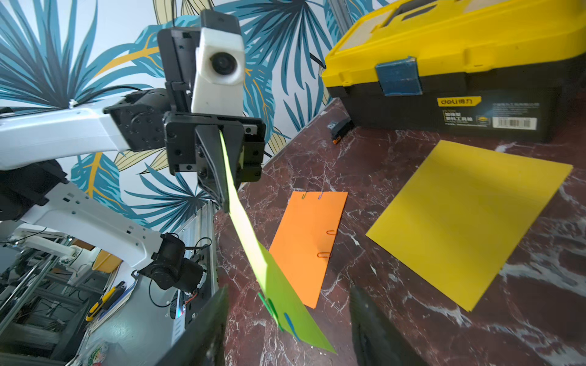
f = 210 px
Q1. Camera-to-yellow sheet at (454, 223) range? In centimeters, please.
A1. 28.4 cm

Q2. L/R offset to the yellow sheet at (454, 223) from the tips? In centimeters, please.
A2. 22.9 cm right

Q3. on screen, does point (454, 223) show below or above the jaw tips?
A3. above

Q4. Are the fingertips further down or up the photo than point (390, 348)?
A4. up

